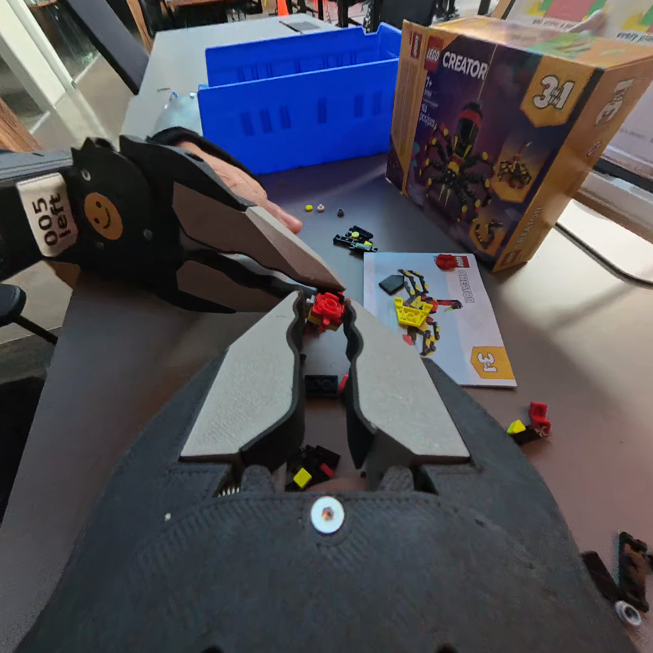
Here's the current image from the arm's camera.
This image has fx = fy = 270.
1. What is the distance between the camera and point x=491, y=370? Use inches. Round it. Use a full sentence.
Looking through the camera, point x=491, y=370 is about 8 in away.
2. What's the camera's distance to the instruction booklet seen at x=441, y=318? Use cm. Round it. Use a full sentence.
From the viewpoint of this photo, the instruction booklet seen at x=441, y=318 is 22 cm away.
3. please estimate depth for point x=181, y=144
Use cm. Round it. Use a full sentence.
The estimated depth of point x=181, y=144 from the camera is 18 cm.
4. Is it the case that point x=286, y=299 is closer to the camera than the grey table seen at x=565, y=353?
Yes.
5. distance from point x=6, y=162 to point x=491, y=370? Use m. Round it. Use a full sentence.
Between point x=6, y=162 and point x=491, y=370, the distance is 0.30 m.
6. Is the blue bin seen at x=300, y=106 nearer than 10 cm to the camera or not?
No.
